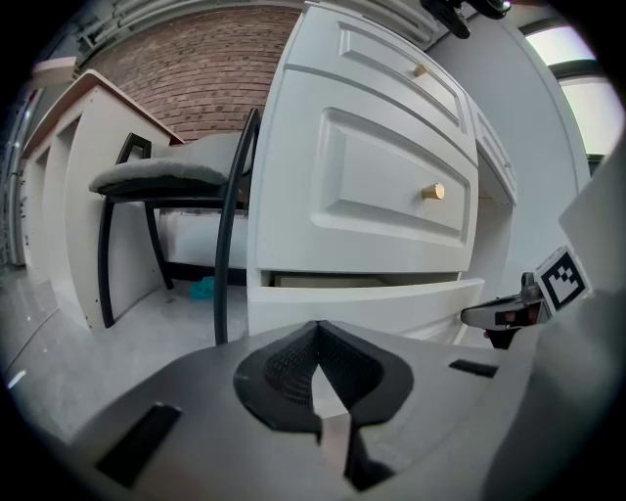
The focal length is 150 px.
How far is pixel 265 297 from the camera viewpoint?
11.0 centimetres

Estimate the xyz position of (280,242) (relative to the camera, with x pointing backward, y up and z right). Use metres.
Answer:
(-0.129, 0.006, -0.029)

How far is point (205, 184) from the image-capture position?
23.3 cm

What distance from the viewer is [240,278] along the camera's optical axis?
27.43 inches

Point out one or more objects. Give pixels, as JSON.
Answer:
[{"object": "grey seat", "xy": [167, 177]}]

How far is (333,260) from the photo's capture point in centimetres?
14.3

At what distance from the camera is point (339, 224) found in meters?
0.141

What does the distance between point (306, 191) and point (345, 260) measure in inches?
3.03

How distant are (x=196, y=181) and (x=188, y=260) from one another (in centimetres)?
62.7

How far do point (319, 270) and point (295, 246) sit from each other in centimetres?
3.3

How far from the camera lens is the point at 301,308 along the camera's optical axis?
0.112 m

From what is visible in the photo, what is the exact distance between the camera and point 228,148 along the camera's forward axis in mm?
524

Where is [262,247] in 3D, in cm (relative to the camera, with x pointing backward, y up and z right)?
(-12.6, 0.1, -4.5)

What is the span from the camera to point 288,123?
11.2 centimetres

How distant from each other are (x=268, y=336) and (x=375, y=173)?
17.2 centimetres

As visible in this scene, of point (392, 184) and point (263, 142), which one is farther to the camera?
point (392, 184)

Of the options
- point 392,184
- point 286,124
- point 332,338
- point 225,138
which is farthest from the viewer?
point 225,138

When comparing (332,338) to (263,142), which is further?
(263,142)
